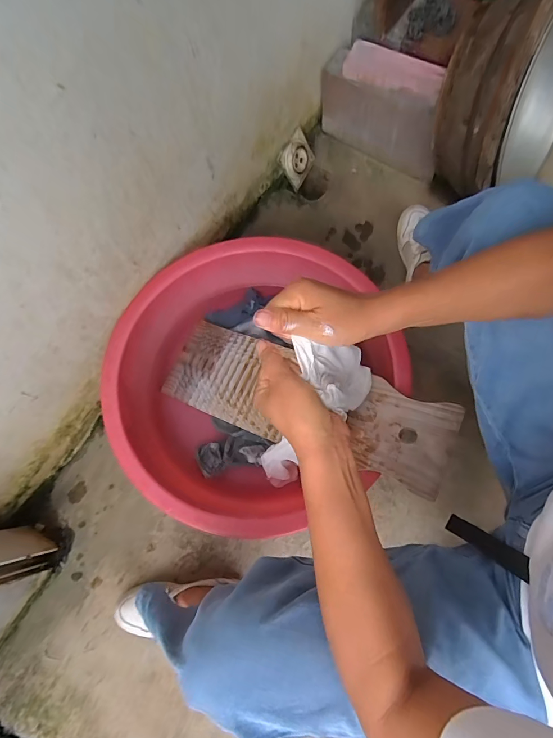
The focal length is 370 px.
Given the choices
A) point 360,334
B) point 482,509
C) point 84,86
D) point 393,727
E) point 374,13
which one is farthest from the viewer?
point 374,13

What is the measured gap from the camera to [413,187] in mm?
933

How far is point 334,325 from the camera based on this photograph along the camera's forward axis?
335 millimetres

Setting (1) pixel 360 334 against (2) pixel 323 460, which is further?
(1) pixel 360 334

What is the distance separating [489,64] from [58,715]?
4.617ft

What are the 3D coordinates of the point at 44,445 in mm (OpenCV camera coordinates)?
(-435, 154, 739)

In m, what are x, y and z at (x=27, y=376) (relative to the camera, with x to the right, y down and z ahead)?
(-0.386, 0.019, 0.624)

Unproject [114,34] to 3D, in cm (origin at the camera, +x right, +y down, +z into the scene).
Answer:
(-18.1, -38.2, 48.7)

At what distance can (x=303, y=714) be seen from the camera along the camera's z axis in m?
0.27

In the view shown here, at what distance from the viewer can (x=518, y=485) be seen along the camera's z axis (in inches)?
17.04

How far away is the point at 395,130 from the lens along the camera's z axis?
0.91 meters

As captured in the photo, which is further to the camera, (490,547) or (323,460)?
(490,547)

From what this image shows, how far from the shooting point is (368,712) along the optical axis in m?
0.23

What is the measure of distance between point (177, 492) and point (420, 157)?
3.139 ft

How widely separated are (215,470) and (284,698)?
47.1cm

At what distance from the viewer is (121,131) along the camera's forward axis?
55.5 centimetres

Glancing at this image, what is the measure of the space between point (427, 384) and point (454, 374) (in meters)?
0.12

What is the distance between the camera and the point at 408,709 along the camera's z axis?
216mm

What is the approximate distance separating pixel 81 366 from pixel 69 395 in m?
0.06

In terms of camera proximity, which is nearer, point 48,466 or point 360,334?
point 360,334

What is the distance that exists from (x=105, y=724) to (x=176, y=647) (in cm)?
55.9

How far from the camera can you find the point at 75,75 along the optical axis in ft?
1.55

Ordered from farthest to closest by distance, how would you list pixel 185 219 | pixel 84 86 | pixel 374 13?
1. pixel 374 13
2. pixel 185 219
3. pixel 84 86
